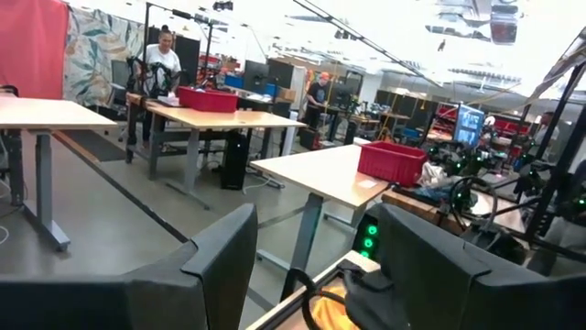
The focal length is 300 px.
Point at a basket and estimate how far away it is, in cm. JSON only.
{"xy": [391, 161], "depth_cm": 209.4}
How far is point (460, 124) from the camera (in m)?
2.90
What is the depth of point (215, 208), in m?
3.05
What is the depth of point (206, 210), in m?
2.96
